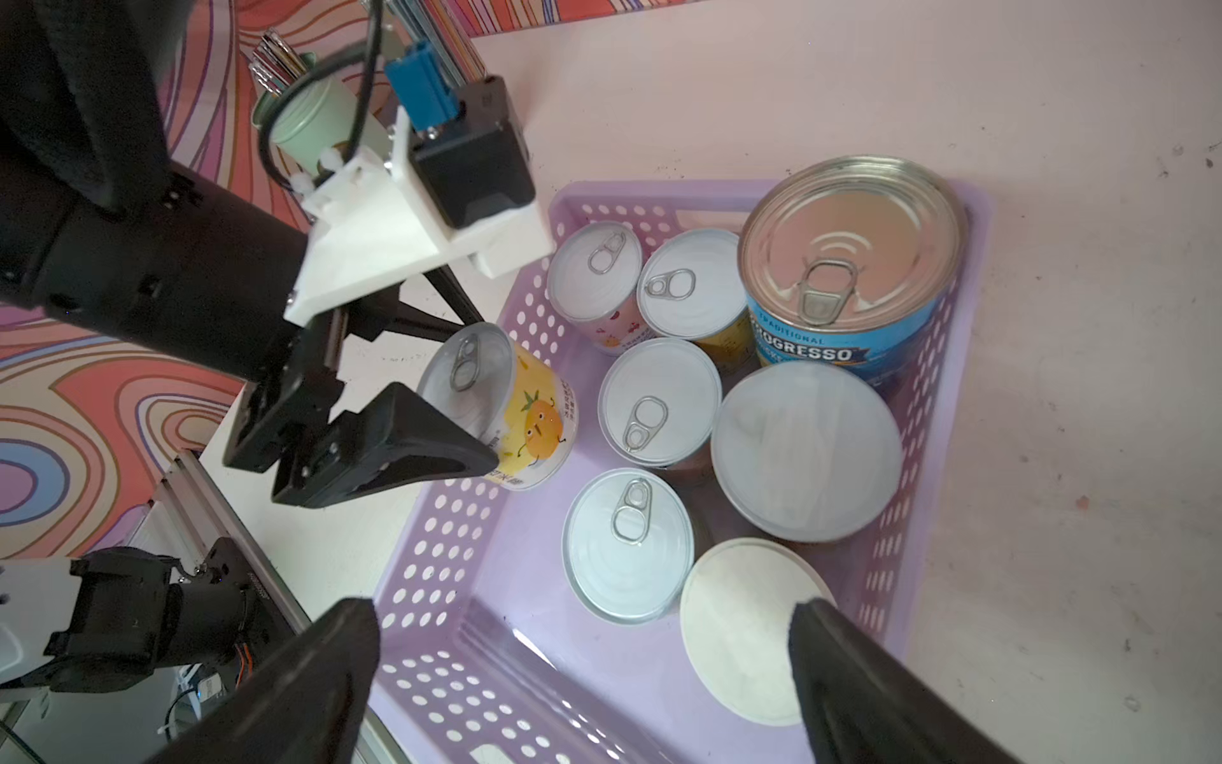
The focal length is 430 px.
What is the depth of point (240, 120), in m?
0.570
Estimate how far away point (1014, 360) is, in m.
0.241
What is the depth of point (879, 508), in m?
0.175
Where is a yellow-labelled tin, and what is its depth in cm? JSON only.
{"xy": [535, 412], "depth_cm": 23.8}
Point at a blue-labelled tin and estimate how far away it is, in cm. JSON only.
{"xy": [853, 344], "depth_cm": 18.5}
